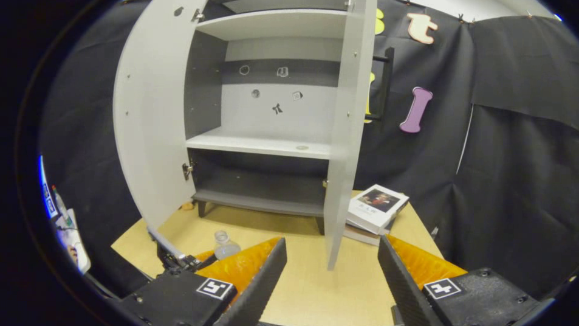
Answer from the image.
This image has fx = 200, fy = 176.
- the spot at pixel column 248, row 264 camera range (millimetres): 103
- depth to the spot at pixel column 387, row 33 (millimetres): 699
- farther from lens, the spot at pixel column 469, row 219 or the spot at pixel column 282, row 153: spot at pixel column 469, row 219
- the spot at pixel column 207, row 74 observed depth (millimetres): 601
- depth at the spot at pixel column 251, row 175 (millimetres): 805
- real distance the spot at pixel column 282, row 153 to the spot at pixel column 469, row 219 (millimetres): 1080
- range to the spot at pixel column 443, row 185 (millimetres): 894
